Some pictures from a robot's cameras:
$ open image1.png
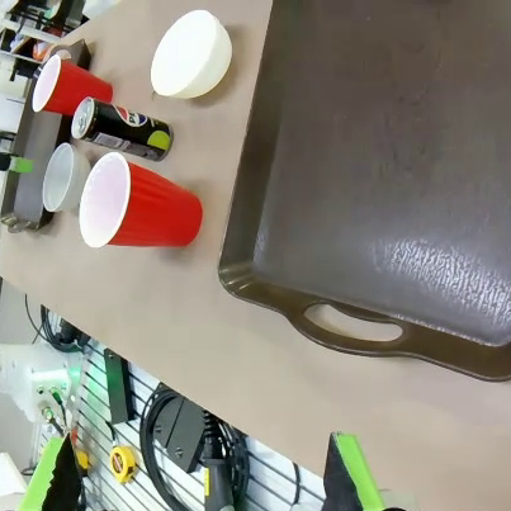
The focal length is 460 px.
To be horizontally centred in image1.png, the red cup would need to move right.
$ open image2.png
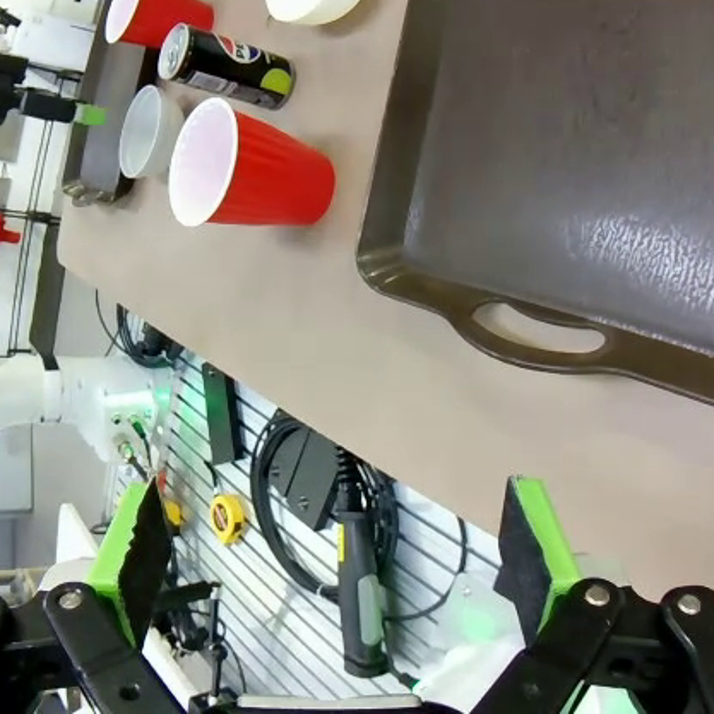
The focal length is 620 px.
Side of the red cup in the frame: left.
